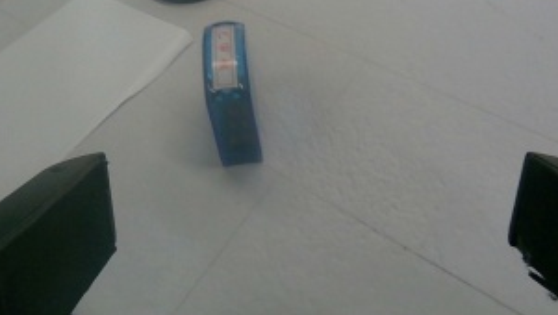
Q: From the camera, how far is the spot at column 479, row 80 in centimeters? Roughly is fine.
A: About 23 centimeters
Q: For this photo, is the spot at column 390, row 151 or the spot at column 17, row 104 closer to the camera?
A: The spot at column 390, row 151
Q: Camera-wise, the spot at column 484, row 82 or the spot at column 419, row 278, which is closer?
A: The spot at column 419, row 278
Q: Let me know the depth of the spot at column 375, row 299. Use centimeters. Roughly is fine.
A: About 18 centimeters
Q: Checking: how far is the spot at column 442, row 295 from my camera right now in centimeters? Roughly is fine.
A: About 17 centimeters
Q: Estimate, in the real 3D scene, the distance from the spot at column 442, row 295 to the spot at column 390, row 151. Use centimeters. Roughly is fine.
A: About 7 centimeters
